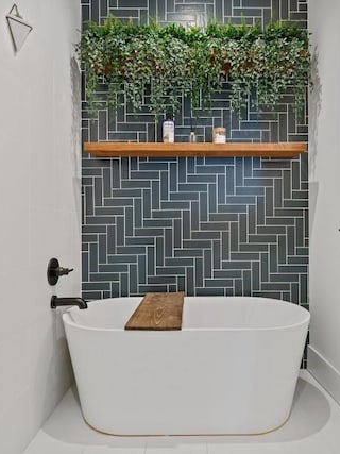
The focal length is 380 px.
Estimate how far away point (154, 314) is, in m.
1.977
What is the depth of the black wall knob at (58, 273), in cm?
196.7
